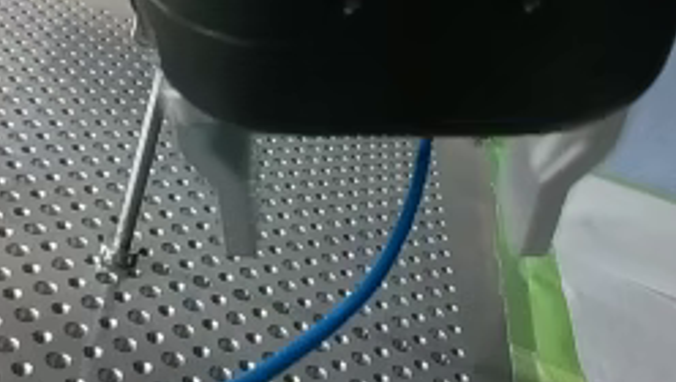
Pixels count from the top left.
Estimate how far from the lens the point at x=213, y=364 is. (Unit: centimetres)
33.8
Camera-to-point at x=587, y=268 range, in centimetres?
55.5
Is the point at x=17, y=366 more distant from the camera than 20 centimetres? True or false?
True.
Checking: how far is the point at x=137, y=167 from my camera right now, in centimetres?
36.0
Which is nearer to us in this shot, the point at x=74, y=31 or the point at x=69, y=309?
point at x=69, y=309
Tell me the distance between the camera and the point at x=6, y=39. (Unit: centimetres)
55.6
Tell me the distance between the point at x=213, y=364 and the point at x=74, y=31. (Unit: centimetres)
36.3
